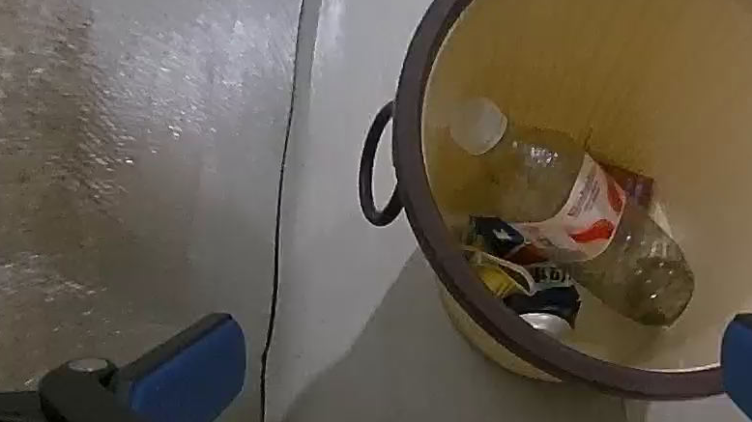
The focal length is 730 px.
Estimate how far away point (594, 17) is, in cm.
41.8
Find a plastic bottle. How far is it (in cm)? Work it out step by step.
Pixel: (540, 182)
Edge pixels: (537, 248), (602, 168)
Size in pixels = sqrt((602 - 537)^2 + (248 - 168)^2) = 103 px
True size: about 6.6 cm
Distance = focal length * true size / size in pixels = 730 * 6.6 / 103 = 46.8 cm
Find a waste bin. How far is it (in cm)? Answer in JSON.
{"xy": [648, 39], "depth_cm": 43.7}
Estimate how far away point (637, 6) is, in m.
0.412
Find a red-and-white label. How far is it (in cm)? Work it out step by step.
Pixel: (583, 226)
Edge pixels: (542, 250), (616, 183)
Size in pixels = sqrt((616 - 542)^2 + (250 - 183)^2) = 100 px
True size: about 6.4 cm
Distance = focal length * true size / size in pixels = 730 * 6.4 / 100 = 46.7 cm
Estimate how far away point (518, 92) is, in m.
0.457
